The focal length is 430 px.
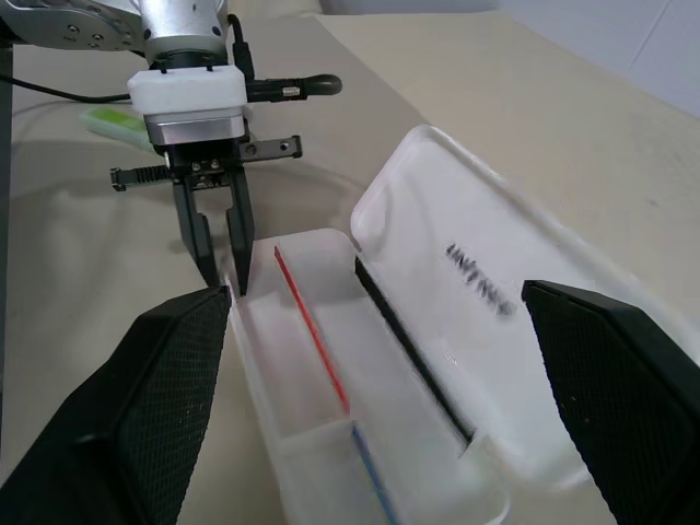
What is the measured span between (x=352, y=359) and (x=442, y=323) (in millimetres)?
55

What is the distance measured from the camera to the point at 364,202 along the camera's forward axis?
29.3 centimetres

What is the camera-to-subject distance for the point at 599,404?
7.2 centimetres

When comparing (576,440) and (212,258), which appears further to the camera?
(212,258)

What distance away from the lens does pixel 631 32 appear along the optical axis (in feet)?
1.963

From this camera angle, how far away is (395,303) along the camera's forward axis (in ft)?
0.854

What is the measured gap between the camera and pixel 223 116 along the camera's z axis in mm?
214

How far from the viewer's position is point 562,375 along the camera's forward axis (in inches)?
3.34

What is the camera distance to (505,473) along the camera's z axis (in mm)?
201

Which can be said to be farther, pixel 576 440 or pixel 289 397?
pixel 289 397

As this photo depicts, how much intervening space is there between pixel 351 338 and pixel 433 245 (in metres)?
0.073

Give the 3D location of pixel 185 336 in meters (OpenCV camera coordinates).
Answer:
(-0.027, 0.013, 0.074)

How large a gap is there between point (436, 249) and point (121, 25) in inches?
8.77

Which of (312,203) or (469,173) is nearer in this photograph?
(469,173)

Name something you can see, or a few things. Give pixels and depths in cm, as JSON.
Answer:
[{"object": "green marker", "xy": [116, 121], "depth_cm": 35.5}]

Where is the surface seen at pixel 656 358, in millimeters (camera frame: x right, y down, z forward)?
(46, 14, 63)

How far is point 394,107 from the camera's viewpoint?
47.5 centimetres
